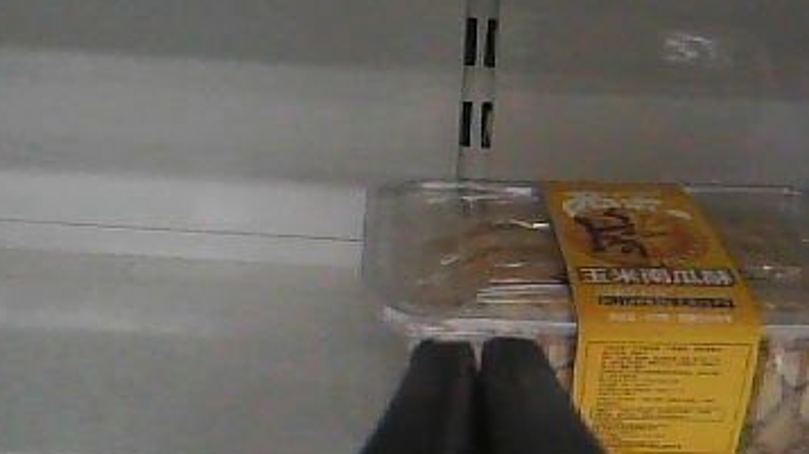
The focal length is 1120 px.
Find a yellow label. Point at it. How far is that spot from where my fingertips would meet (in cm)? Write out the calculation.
Where the fingertips would meet: at (478, 422), depth ≈ 12.0 cm
Yellow label: at (647, 317), depth ≈ 43.6 cm
Forward = object depth − fingertip depth = 43.6 − 12.0 = 31.6 cm
Right of the fingertips ≈ 6.6 cm
Down from the fingertips ≈ 3.8 cm
Distance = √(forward² + right² + down²) = √(31.6² + 6.6² + 3.8²) = 32.5 cm
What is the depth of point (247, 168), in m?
0.652
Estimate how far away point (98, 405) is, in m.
0.526
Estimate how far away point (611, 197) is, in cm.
54.2
